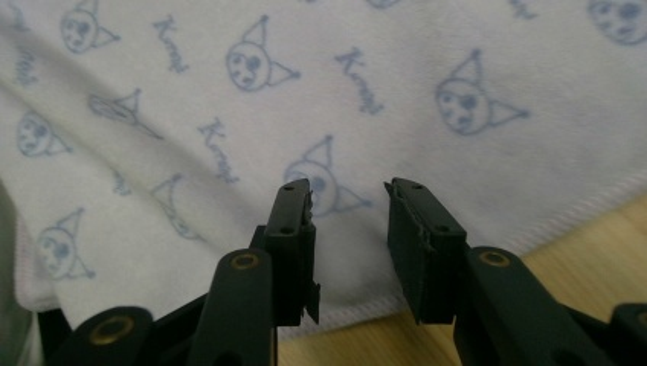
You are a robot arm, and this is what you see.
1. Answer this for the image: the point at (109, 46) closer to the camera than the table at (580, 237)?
no
